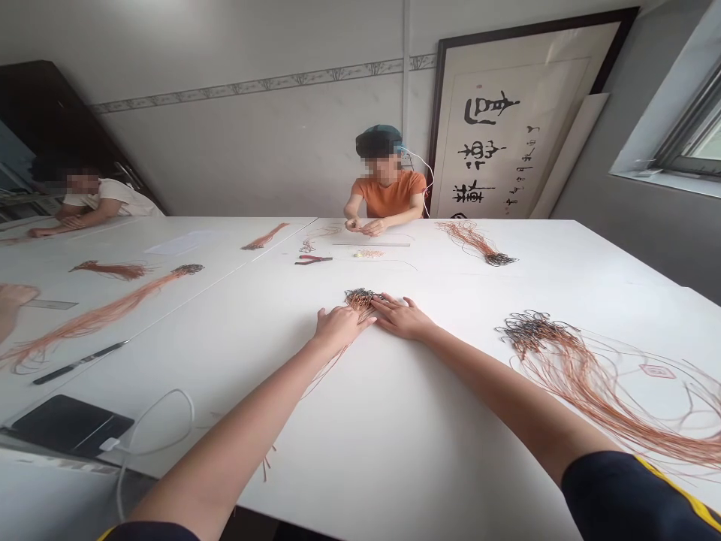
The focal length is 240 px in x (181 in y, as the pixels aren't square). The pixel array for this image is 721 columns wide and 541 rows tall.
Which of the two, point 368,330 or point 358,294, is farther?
point 358,294

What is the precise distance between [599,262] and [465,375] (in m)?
0.674

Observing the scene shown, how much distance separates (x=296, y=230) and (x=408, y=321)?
856mm

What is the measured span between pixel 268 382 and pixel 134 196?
2.197 m

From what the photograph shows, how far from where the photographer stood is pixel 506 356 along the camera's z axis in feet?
1.362

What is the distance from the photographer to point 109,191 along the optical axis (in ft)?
5.241

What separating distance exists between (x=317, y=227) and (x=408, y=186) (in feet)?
1.633

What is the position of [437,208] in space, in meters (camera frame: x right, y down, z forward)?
(0.654, -0.688, 1.971)

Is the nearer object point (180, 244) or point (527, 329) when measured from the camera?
point (527, 329)

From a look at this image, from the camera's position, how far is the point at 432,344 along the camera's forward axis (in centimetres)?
41.9

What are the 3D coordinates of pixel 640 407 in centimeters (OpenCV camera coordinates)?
(40.4, 26.3, 32.3)

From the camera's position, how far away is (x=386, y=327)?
478 mm

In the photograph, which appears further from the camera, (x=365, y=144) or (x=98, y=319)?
(x=365, y=144)

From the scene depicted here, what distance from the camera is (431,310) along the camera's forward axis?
537 millimetres

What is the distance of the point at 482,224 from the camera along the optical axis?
1.032 metres

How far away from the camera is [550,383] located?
1.197ft

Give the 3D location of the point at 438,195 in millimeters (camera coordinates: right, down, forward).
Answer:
(631, -801, 1877)

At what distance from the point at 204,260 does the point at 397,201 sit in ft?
2.915

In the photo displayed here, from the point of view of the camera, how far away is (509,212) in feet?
5.971

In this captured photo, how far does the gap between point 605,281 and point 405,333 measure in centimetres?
57.9

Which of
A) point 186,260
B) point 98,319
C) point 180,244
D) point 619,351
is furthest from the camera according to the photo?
point 180,244

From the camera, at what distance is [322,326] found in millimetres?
434

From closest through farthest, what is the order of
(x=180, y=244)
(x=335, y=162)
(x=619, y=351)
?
(x=619, y=351) → (x=180, y=244) → (x=335, y=162)
